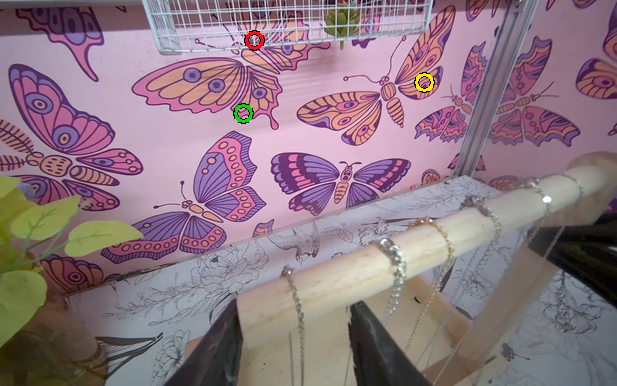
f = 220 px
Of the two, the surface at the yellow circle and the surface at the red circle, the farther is the surface at the yellow circle.
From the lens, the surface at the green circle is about 38 centimetres away.
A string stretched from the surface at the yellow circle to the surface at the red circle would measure 38 centimetres.
